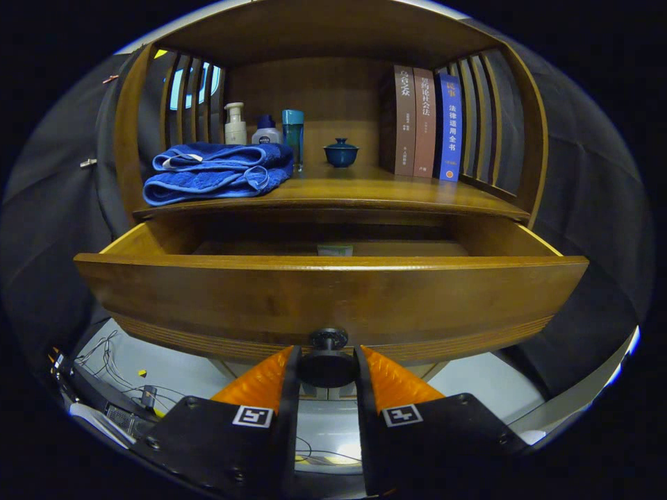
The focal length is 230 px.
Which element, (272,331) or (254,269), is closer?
(254,269)

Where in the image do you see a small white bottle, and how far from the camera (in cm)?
(265, 130), 37.4 cm

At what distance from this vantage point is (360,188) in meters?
0.266

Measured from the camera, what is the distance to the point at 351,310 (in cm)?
13.3

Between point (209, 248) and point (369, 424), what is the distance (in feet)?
1.278

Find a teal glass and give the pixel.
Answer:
(292, 135)

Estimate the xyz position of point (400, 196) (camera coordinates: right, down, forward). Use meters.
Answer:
(0.073, -0.067, 0.235)

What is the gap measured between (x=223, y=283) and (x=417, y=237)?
13.63 inches

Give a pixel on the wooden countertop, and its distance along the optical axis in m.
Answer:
(365, 187), 0.273 m

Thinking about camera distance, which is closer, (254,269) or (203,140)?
(254,269)

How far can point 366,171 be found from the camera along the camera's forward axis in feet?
1.296

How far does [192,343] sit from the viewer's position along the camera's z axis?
142 millimetres

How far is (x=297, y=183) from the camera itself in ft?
0.964

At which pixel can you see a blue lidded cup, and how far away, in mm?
(340,153), 395 mm

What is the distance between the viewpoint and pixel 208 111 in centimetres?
33.6

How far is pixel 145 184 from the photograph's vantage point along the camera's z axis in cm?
20.0

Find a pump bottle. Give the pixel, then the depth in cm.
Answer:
(235,125), 34.7 cm

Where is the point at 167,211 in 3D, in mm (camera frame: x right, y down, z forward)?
(-201, -57, 220)

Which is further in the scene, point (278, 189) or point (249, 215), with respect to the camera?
point (249, 215)

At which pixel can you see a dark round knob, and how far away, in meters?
(328, 364), 0.110 meters

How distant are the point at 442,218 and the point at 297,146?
1.071 ft

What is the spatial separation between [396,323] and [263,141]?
430 mm

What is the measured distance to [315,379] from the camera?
110 mm
